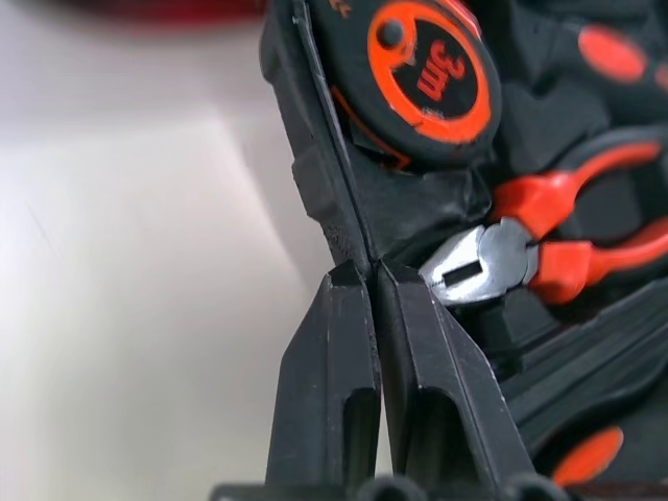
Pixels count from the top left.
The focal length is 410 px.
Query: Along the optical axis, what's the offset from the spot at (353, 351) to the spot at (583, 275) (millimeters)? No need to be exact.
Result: 56 mm
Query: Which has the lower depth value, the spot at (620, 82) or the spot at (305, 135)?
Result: The spot at (305, 135)
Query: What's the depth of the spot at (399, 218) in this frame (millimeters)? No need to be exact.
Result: 108 mm
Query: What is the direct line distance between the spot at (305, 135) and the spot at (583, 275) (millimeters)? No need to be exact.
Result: 91 mm
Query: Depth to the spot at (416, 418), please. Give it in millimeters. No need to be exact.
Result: 63 mm
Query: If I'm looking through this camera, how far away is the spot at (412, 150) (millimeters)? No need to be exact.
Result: 104 mm
